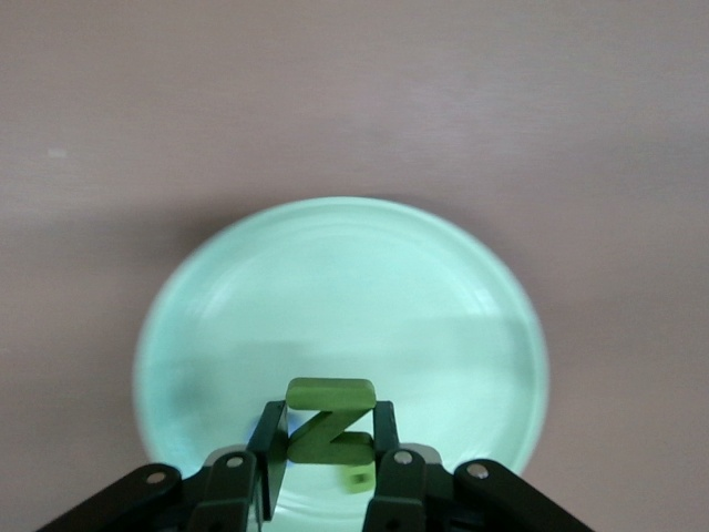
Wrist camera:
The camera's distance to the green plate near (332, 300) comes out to 22.2 cm.
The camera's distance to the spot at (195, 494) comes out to 10.8 cm.
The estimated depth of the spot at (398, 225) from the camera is 20.5 cm.
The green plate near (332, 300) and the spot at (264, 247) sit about 4.4 cm from each other.
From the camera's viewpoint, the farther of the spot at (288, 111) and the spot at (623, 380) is the spot at (623, 380).
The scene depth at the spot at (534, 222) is 22.0 cm.
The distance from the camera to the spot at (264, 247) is 21.1 cm.
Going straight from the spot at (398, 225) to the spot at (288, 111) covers 7.6 cm.
